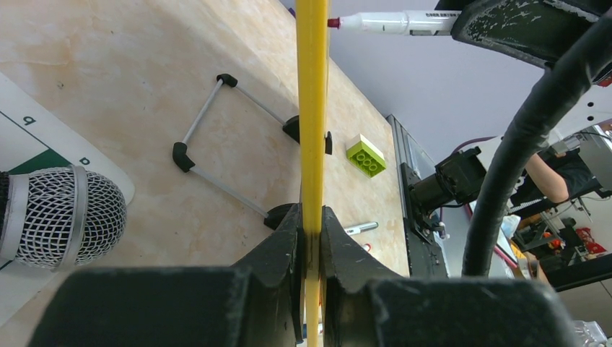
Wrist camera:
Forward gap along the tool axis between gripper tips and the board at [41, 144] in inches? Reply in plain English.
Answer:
2.0 inches ahead.
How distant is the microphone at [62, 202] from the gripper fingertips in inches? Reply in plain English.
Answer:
I'd put it at 4.4 inches.
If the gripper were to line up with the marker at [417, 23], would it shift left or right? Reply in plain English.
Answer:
That's right.
